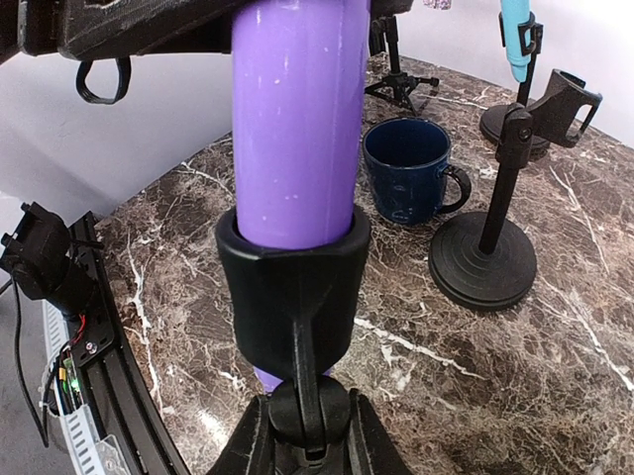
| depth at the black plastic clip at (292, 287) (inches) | 3.3 |
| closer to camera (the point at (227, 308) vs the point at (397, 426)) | point at (397, 426) |
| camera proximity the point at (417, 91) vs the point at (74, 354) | point at (74, 354) |
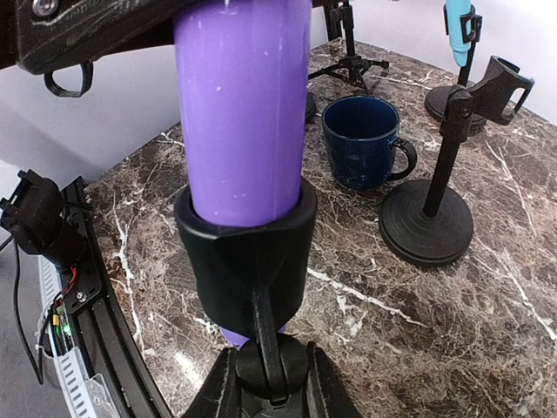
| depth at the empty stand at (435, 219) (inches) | 11.2 |
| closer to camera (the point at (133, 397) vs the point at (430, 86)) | point at (133, 397) |
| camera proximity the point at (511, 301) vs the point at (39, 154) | point at (511, 301) |
